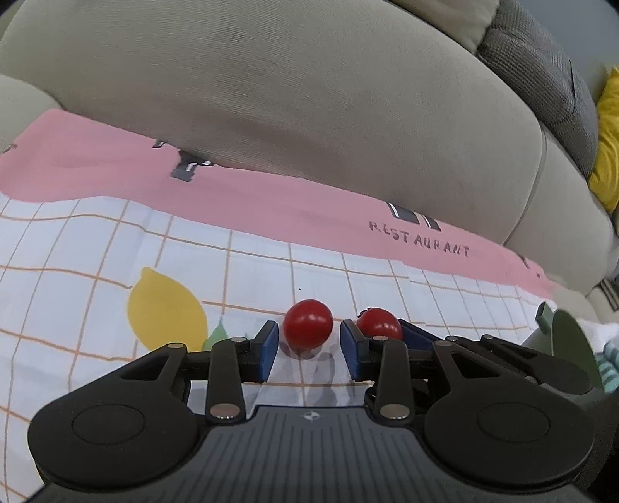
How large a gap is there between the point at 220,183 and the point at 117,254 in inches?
4.64

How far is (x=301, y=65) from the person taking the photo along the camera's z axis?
27.2 centimetres

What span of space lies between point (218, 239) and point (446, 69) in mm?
367

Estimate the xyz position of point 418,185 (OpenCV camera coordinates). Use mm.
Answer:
(149, -102, 374)

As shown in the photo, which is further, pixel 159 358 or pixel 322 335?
pixel 322 335

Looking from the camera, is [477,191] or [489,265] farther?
[477,191]

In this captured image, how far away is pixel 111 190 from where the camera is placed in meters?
0.193

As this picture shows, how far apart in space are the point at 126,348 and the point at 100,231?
90 millimetres

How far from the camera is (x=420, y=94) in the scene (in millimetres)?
312

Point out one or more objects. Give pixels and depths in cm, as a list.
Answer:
- cloth [77, 252]: 14.8 cm
- beige sofa [310, 97]: 29.2 cm

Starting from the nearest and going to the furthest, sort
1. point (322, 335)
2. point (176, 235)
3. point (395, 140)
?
point (322, 335) < point (176, 235) < point (395, 140)

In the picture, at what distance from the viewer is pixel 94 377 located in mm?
111

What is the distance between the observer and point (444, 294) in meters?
0.277

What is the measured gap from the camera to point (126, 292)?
0.494 ft

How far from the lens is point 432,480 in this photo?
0.126 feet

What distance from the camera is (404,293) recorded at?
0.249 metres

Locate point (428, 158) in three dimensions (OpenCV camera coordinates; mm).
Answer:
(160, -138, 356)

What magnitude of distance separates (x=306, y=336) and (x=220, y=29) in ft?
1.052
